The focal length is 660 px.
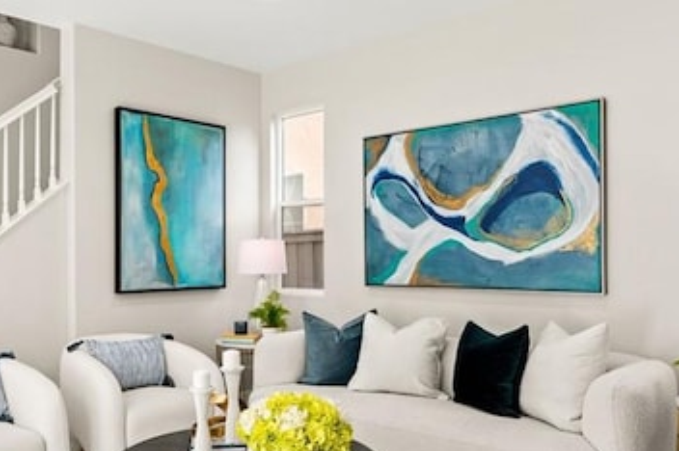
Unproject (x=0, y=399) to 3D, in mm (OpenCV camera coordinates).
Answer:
(-1732, 890, 3154)

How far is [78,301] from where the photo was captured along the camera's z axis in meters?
4.14

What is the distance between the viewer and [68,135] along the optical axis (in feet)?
13.8

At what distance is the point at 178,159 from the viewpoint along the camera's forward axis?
479 cm

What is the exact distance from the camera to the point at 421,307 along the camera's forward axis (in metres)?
4.47

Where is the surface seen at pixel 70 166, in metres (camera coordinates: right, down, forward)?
(-1.77, -0.39, 4.19)

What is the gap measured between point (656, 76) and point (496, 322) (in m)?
1.58

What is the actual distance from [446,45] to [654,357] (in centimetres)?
224

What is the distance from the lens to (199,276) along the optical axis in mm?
4915

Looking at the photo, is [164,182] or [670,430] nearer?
[670,430]

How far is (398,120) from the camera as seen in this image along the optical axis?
183 inches

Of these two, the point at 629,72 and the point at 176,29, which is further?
the point at 176,29

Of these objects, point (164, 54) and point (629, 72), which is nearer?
point (629, 72)

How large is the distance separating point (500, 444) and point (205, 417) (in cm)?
138

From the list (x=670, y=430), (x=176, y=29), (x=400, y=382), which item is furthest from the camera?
(x=176, y=29)

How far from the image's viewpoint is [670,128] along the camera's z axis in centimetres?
357

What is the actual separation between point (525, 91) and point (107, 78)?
268 cm

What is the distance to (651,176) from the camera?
3614 mm

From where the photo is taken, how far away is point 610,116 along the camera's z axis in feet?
12.3

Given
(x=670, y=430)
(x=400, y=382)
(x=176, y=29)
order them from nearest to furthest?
(x=670, y=430) < (x=400, y=382) < (x=176, y=29)

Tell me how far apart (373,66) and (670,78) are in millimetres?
1909

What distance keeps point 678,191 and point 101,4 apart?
11.0 feet

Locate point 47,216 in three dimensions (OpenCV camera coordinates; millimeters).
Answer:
(-1905, -59, 4127)
